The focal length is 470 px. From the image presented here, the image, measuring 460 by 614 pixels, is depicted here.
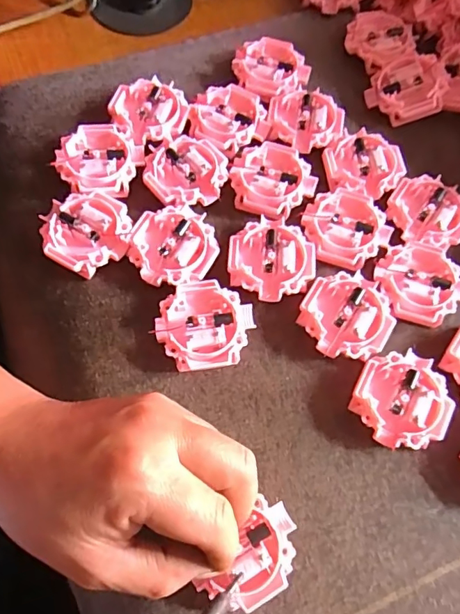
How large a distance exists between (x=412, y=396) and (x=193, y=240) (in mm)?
156

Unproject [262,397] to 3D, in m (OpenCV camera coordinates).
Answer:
(0.019, 0.052, 0.269)

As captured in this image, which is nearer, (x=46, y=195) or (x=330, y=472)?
(x=330, y=472)

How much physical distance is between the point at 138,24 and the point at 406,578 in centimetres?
44.0

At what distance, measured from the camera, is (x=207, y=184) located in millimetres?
312

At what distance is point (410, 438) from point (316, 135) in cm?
20.9

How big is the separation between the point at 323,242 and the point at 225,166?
83 millimetres

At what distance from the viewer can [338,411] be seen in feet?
0.88

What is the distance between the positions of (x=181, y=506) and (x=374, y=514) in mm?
123

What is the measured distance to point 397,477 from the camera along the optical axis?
256 millimetres

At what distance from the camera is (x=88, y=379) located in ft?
0.88

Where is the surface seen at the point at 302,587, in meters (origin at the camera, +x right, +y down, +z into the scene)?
(0.037, 0.142, 0.229)

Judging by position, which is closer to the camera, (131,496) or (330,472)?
(131,496)

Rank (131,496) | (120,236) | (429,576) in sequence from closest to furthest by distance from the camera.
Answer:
(131,496), (429,576), (120,236)

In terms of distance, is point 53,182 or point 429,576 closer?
point 429,576

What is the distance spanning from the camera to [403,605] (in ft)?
0.75

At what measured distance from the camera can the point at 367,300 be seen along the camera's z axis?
0.927 ft

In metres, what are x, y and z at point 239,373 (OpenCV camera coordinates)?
(0.005, 0.039, 0.274)

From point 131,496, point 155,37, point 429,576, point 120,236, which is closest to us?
point 131,496

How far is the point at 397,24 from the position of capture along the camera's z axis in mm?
393

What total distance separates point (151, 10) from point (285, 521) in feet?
1.31

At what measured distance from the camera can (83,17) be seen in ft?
1.29

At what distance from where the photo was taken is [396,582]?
23.3 centimetres
